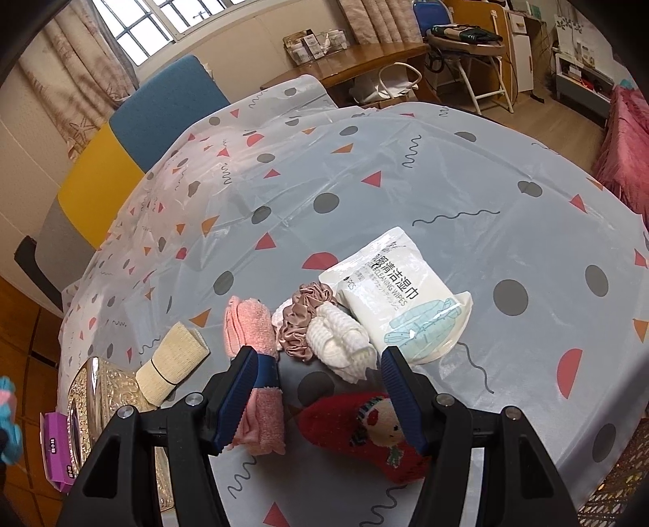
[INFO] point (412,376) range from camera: 3 inches
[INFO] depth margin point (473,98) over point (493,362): 29 inches
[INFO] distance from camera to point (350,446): 5 inches
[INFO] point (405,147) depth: 11 inches
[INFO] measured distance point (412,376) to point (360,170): 10 inches
